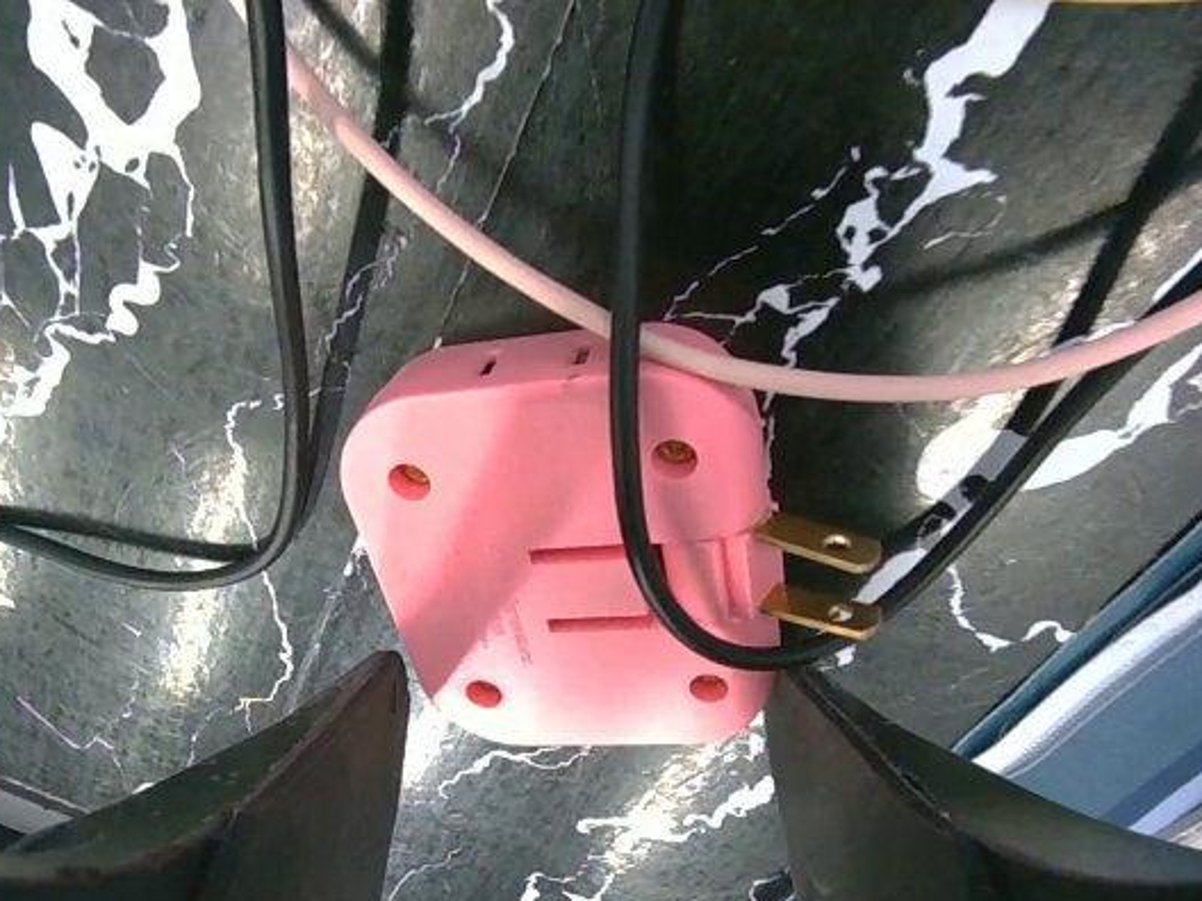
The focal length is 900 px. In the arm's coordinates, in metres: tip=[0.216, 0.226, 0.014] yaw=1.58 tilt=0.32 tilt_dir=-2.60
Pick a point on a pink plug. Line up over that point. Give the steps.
Pink plug: at (479, 467)
Going straight down, the gripper lands at: (585, 671)
Error right in the image ≈ -0.011 m
Error up in the image ≈ 0.046 m
Image right, in the arm's axes = (cos(yaw), sin(yaw)) = (cos(1.58), sin(1.58)) = (-0.009, 1.000)
Image up, in the arm's axes = (-sin(yaw), cos(yaw)) = (-1.000, -0.009)
Move = error right × image right + error up × image up = -0.011 × (-0.009, 1.000) + 0.046 × (-1.000, -0.009) = (-0.046, -0.011) m
Target = tip + move = (0.216, 0.226) + (-0.046, -0.011) = (0.170, 0.215) m
Distance to move = √((-0.046)² + (-0.011)²) = 0.047 m
Lined up before moving (within 0.02 m)? 0.047 ≥ 0.02, so no
